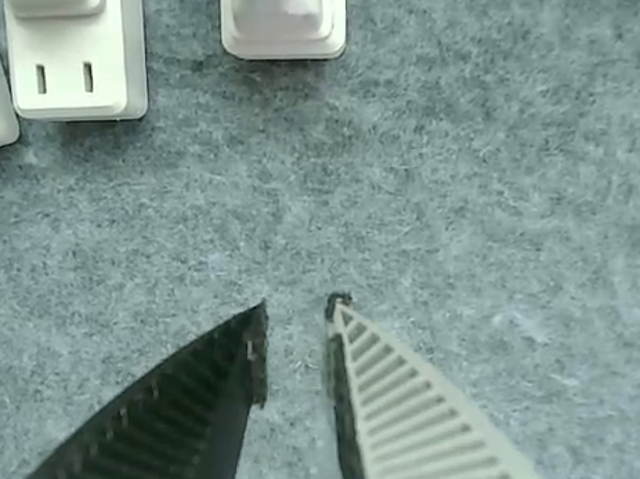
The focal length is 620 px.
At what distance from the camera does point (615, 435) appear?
Its depth is about 18.0 cm.
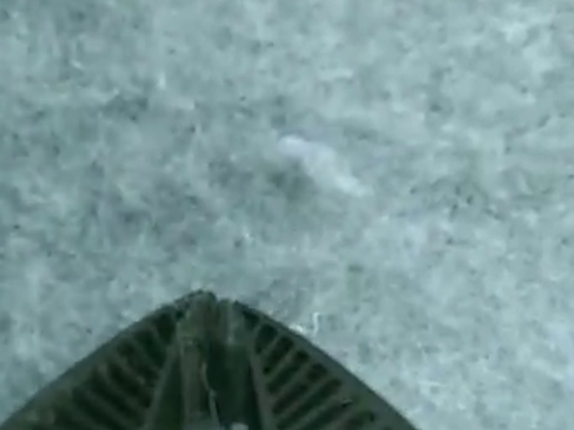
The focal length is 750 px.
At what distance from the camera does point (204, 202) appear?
Its depth is about 11.9 cm.
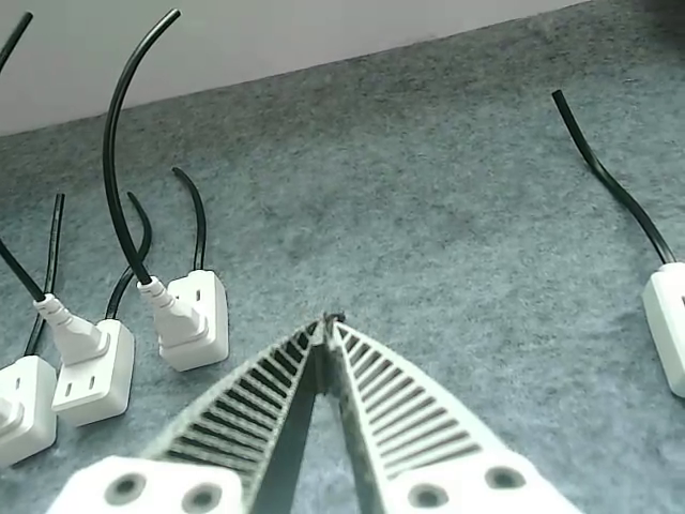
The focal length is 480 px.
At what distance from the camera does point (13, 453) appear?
Its depth is about 22.9 cm.
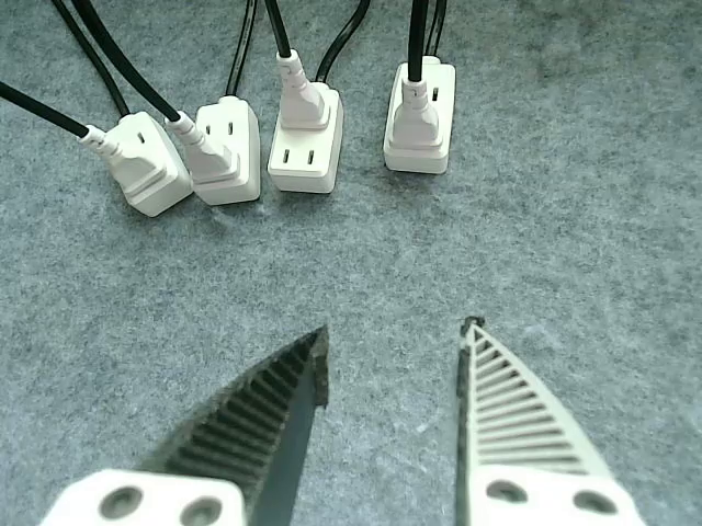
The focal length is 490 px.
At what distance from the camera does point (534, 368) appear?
Its depth is about 20.7 cm.
